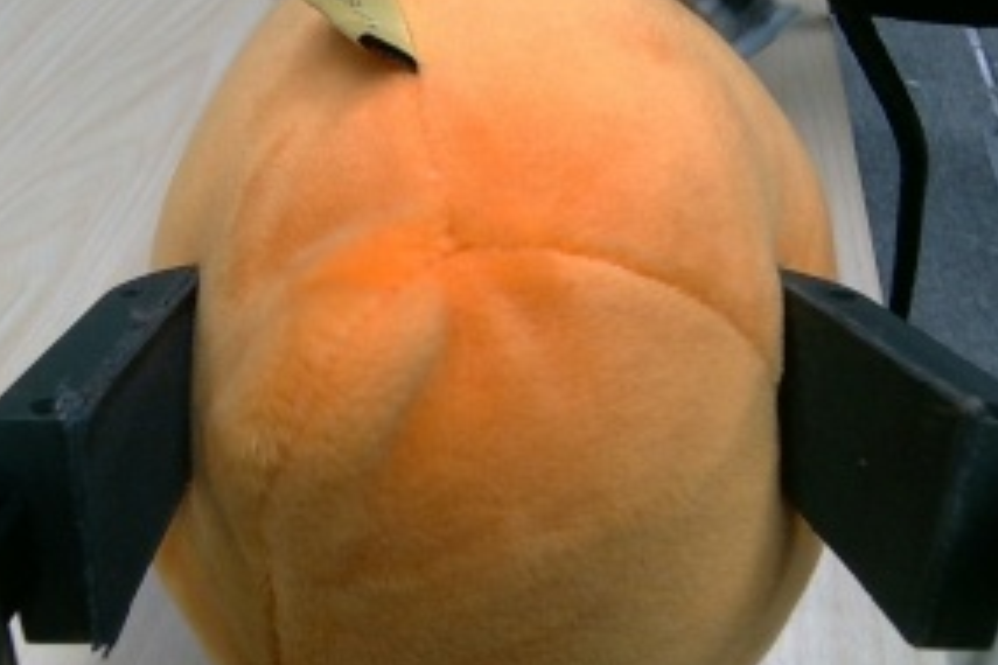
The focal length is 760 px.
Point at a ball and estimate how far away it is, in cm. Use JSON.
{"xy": [488, 278], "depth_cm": 6.8}
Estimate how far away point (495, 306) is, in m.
0.07
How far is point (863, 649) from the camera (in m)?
0.14
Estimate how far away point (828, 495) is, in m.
0.08
